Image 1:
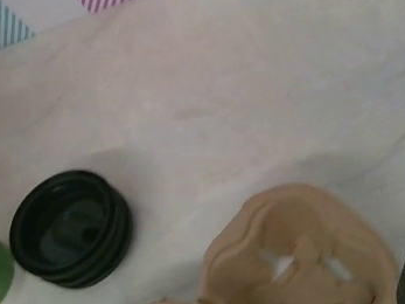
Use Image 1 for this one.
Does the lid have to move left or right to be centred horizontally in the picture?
right
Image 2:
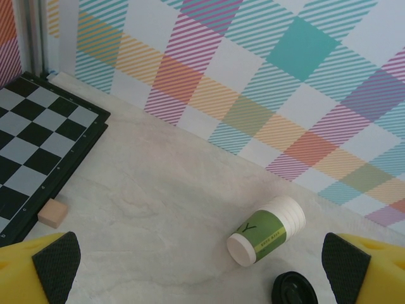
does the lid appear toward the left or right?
right
